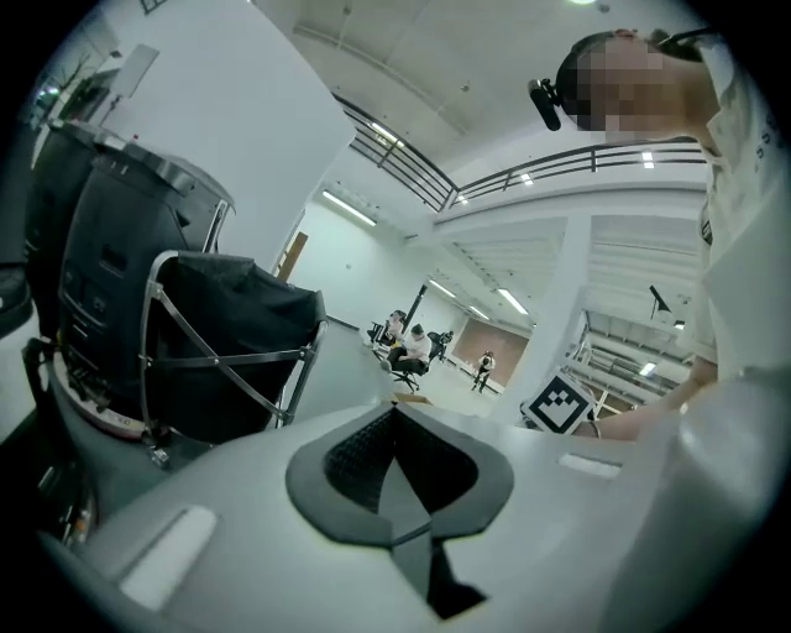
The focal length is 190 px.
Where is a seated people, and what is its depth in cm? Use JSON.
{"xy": [410, 356], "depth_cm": 304.1}
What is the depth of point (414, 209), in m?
3.007
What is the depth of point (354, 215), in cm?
366.2
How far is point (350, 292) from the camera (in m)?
4.008
